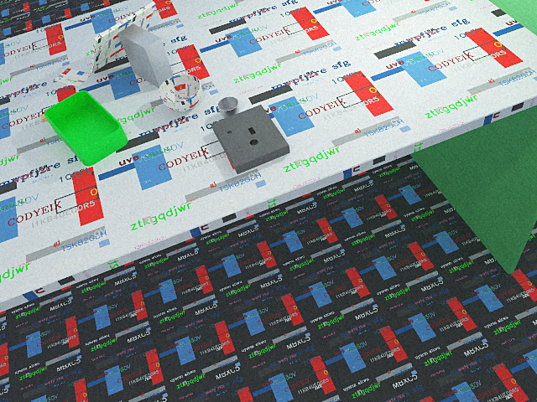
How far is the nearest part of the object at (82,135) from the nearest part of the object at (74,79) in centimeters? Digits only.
9
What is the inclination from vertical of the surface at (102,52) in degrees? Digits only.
40
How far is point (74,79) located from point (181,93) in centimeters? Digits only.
32
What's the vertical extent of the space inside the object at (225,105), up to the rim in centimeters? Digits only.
3
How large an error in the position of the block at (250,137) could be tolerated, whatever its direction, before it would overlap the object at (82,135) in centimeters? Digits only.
20
